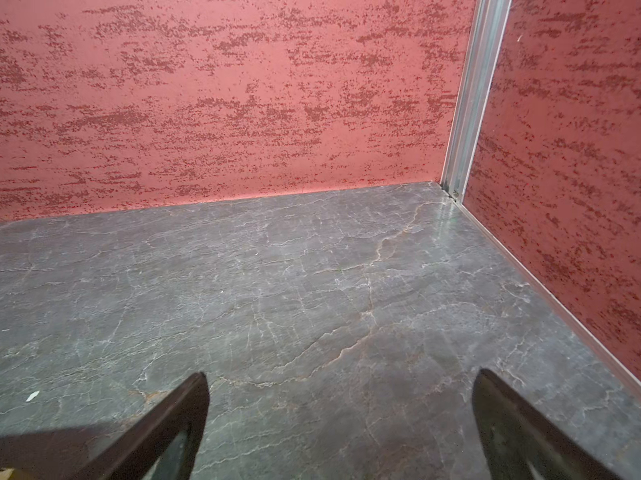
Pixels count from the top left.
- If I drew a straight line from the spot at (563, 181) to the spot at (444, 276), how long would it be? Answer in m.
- 0.172 meters
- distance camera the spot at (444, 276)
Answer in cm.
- 28.8 centimeters
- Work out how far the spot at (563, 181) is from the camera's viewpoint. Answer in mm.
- 288 millimeters
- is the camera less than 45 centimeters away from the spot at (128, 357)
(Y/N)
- Y
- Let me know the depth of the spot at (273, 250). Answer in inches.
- 13.5 inches
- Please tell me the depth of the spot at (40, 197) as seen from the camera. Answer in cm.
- 45.9 centimeters
